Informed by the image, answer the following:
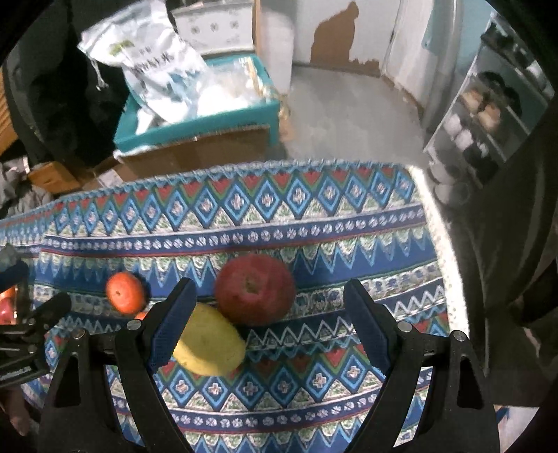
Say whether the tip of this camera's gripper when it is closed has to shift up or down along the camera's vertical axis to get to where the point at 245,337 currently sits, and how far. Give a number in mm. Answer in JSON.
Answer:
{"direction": "down", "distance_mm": 77}

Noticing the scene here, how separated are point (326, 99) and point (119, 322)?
1230mm

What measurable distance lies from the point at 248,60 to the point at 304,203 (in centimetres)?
27.8

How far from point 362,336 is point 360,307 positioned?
0.045 ft

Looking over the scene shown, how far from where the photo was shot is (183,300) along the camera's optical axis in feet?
0.31

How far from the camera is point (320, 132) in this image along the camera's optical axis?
856 mm

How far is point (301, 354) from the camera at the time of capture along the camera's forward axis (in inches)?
7.43

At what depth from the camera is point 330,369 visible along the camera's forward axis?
17.8cm

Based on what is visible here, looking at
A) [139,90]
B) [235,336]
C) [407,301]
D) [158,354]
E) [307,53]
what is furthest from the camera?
[307,53]

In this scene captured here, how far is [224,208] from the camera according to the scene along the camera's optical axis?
24.3 centimetres

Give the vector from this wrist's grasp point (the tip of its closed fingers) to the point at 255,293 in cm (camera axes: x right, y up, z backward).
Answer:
(-1.2, -1.7, -3.4)

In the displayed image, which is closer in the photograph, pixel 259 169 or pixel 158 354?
pixel 158 354

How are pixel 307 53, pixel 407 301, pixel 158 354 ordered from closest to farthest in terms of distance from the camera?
pixel 158 354 < pixel 407 301 < pixel 307 53

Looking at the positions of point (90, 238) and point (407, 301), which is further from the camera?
point (90, 238)

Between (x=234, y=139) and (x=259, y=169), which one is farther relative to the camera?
(x=234, y=139)

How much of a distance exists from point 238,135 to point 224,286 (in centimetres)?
33.9

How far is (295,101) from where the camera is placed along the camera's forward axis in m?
0.96

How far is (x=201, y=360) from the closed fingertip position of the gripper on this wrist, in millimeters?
92

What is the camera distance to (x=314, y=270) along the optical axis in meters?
0.23

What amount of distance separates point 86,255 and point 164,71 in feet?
1.29

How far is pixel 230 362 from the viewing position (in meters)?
0.15

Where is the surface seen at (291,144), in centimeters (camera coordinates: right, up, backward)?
(8.4, 32.4, -81.5)

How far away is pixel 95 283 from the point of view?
20.3 centimetres

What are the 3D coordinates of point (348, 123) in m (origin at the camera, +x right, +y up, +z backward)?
(0.375, 0.485, -0.898)

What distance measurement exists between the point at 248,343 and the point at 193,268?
0.10 metres

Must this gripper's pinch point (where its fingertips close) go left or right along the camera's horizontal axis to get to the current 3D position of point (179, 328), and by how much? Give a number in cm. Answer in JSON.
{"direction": "left", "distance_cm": 4.3}

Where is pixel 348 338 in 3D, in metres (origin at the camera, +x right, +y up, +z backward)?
(0.083, -0.118, -0.192)
